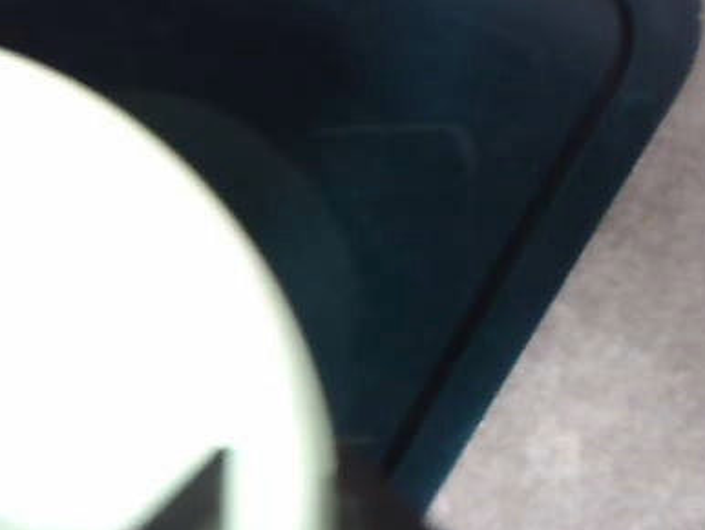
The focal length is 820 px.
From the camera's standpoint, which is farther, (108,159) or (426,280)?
(426,280)

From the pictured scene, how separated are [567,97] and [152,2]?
81 mm

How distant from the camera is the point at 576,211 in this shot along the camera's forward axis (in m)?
0.160

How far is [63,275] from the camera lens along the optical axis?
151 millimetres

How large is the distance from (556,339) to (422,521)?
0.251 ft

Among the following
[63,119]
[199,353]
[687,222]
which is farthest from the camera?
[687,222]

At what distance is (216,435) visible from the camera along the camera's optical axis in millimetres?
143

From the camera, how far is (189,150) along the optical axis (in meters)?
0.162

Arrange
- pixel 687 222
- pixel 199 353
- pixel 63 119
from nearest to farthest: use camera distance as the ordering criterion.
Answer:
pixel 63 119 < pixel 199 353 < pixel 687 222

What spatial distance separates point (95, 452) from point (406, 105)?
9.1cm

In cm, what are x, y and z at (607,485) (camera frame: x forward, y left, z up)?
(17.1, -5.1, -4.4)

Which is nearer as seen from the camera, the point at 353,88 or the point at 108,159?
the point at 108,159

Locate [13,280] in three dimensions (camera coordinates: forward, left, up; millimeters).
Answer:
(153, 65, -3)

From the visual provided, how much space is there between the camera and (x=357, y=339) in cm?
16.5

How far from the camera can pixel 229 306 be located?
110 millimetres

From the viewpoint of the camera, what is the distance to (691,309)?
0.166 m

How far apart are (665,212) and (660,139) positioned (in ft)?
0.045

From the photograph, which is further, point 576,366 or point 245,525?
point 576,366

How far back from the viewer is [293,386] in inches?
4.33

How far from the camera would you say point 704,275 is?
0.165m

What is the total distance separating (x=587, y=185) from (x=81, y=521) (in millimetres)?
119

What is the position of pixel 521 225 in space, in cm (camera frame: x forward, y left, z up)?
(16.1, -3.2, 0.7)

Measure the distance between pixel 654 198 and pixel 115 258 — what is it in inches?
4.01
